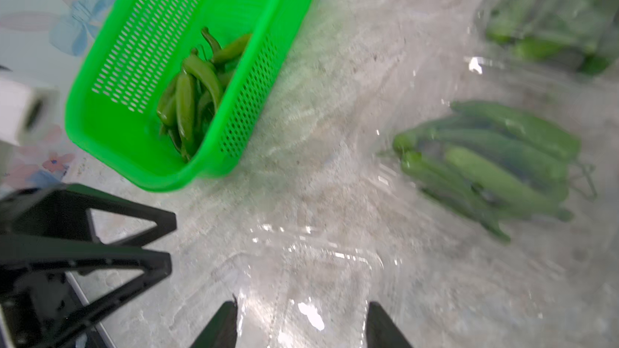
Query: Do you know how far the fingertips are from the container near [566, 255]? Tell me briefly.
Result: Around 253 millimetres to the container near [566, 255].
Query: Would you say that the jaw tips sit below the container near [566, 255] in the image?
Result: Yes.
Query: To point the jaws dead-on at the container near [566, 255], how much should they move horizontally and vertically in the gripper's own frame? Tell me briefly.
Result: Shift 222 millimetres to the right and 66 millimetres down.
